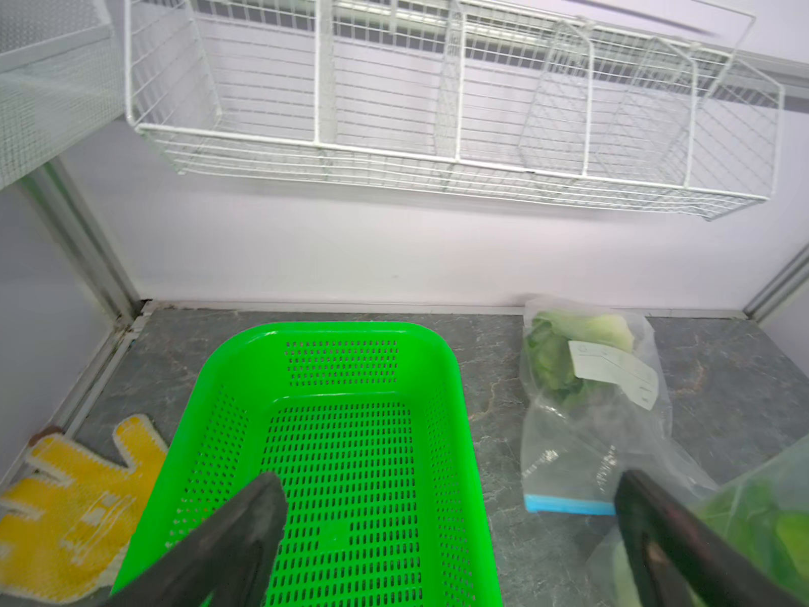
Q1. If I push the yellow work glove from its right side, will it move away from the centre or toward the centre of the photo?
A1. away from the centre

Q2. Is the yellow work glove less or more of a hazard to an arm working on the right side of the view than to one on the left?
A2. less

